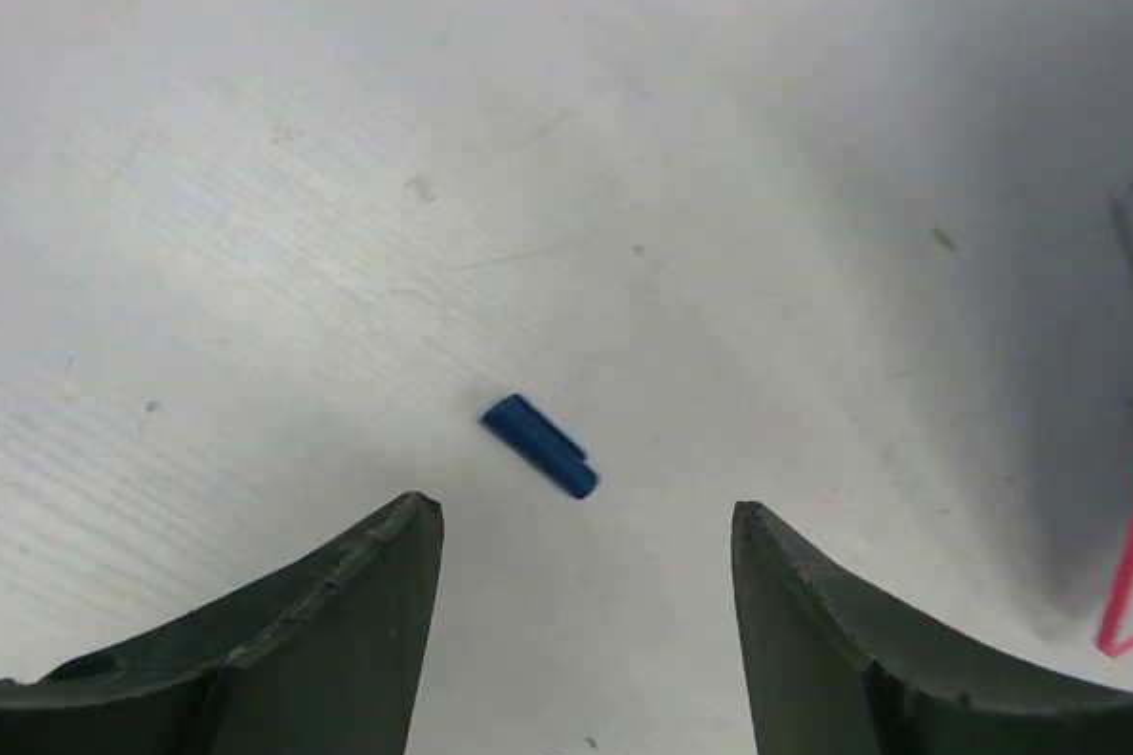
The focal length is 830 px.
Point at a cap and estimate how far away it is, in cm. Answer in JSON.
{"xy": [538, 447], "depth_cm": 26.3}
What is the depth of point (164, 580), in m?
0.234
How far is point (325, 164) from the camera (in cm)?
24.0
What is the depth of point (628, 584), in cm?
28.2
